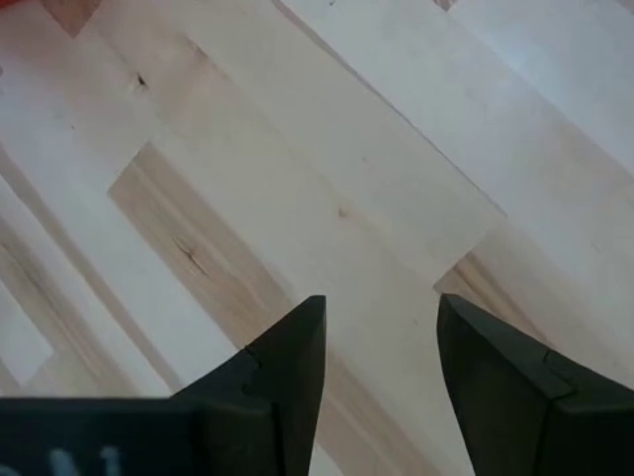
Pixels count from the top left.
Quick check: how far is the point at (540, 60) from the point at (52, 246) (centimeters)? Just the number. 26.3
Quick check: how far is the point at (624, 118) from the point at (114, 27) (centimeters)? Just the number. 24.8
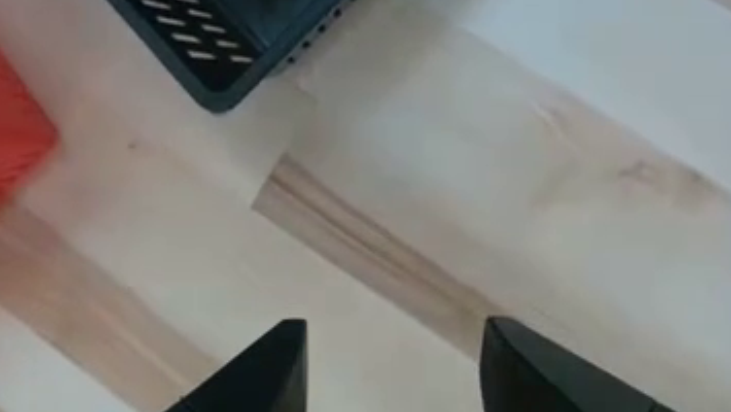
Quick check: how far is the point at (171, 217) from the point at (314, 184) (centimeters)? Just the number. 5.4
Quick check: how far is the point at (171, 176) from the point at (559, 50) (centimeters)? Just the number. 13.7
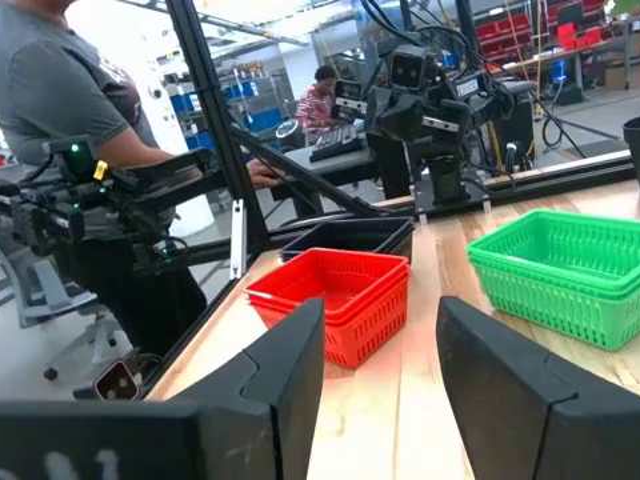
Quick check: how far is the point at (487, 354) from the point at (144, 286) (centimeters)? Just the number. 97.1
Quick check: how far is the point at (406, 426) from the point at (290, 42) (centimeters)? Just the number. 388.5
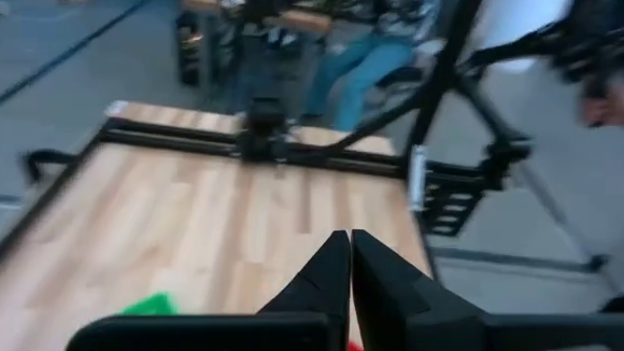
Quick check: how far is the point at (537, 204) from the point at (20, 229) (centimeters)? Just the number. 277.5
Quick check: how far is the point at (82, 269) from the point at (84, 54) (centimeters)? Just the number. 315.9
